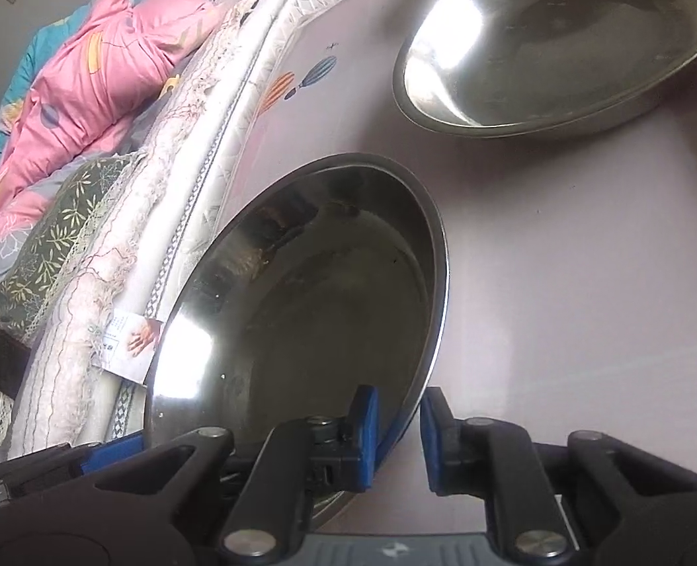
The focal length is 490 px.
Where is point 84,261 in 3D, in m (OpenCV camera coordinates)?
(-0.250, -0.020, 0.422)

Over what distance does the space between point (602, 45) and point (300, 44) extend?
41.6 centimetres

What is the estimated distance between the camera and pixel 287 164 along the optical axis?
0.38 m

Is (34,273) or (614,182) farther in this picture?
(34,273)

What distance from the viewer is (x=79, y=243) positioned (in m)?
0.52

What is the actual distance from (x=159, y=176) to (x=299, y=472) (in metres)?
0.49

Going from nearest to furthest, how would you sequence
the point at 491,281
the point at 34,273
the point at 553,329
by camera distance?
the point at 553,329 < the point at 491,281 < the point at 34,273

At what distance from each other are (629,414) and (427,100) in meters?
0.18

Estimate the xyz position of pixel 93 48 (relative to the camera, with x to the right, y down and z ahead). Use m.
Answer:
(-0.476, -0.423, 0.748)

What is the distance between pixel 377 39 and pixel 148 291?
32.5 cm

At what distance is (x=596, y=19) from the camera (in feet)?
0.72

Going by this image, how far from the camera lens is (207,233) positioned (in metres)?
0.56

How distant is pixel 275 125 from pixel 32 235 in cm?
37.7

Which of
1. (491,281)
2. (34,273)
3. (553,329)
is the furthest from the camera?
(34,273)

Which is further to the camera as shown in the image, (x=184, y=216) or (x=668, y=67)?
(x=184, y=216)

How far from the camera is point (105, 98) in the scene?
0.79 m

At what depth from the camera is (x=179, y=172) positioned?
1.745 feet

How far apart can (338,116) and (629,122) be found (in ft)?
0.76

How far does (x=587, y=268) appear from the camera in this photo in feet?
0.55

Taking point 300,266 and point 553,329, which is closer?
point 553,329

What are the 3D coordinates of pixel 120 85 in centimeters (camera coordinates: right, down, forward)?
(-42.0, -35.2, 78.0)

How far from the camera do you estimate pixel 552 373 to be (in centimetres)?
15.9

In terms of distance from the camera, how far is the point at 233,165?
62.5 centimetres
